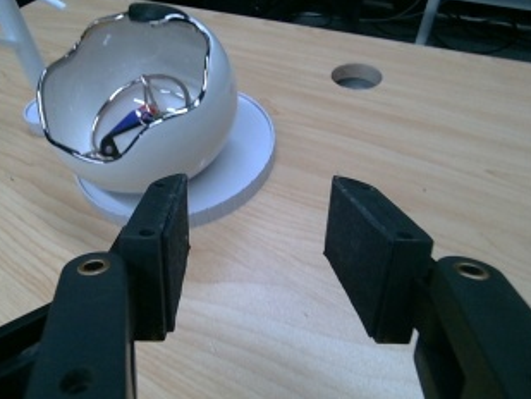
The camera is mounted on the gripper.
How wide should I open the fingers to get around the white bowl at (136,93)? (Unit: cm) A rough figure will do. 12
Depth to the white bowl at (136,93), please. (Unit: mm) 305
